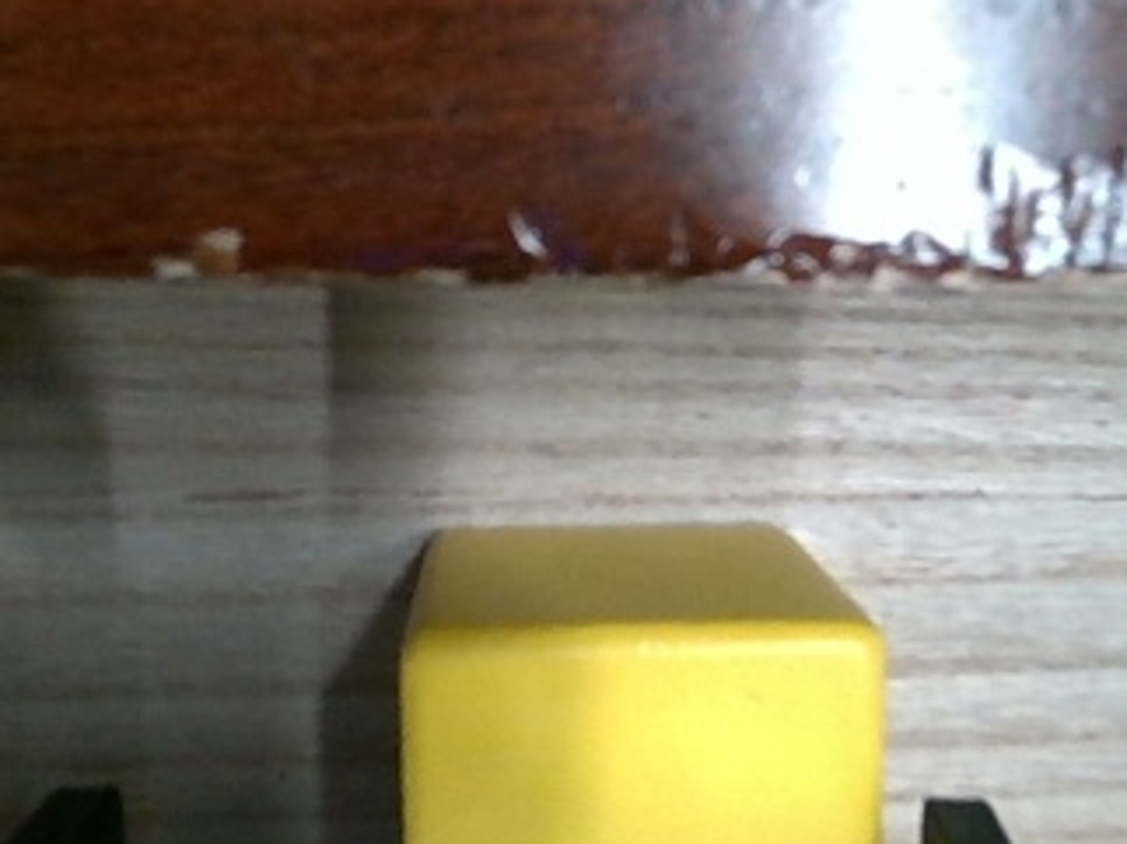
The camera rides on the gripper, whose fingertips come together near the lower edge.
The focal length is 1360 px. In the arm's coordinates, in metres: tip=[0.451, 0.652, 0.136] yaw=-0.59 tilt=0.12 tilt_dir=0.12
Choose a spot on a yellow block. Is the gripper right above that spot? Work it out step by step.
Yellow block: at (642, 702)
Spot straight below the gripper: (535, 831)
Offset right in the picture ≈ 0.010 m
Offset up in the picture ≈ 0.024 m
Picture right, in the arm's axes = (cos(yaw), sin(yaw)) = (cos(-0.59), sin(-0.59)) = (0.831, -0.556)
Picture up, in the arm's axes = (-sin(yaw), cos(yaw)) = (0.556, 0.831)
Move = offset right * picture right + offset up * picture up = 0.010 * (0.831, -0.556) + 0.024 * (0.556, 0.831) = (0.022, 0.014) m
Target = tip + move = (0.451, 0.652) + (0.022, 0.014) = (0.473, 0.666) m
Length of the move = sqrt(0.022^2 + 0.014^2) = 0.026 m
Lined up (within 0.02 m)? 0.026 >= 0.02, so no
